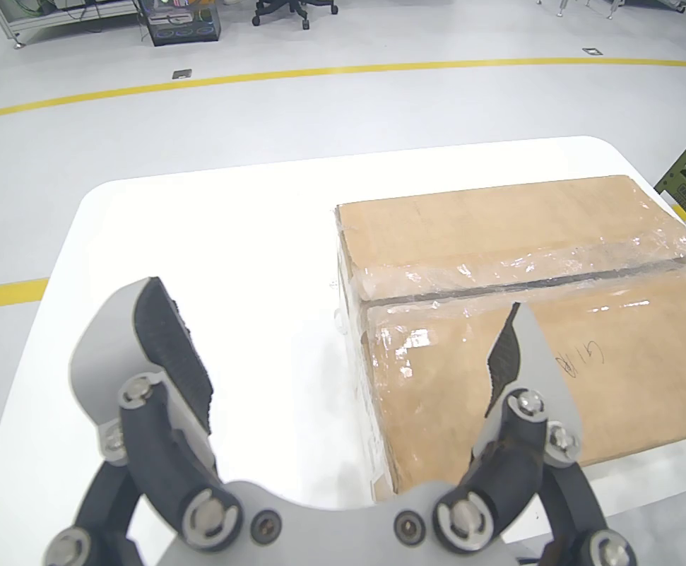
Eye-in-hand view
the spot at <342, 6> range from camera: 108.3 inches.
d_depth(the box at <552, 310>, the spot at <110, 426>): 6.4 inches.
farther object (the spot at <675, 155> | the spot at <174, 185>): The spot at <675, 155>.
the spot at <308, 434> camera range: 14.0 inches.
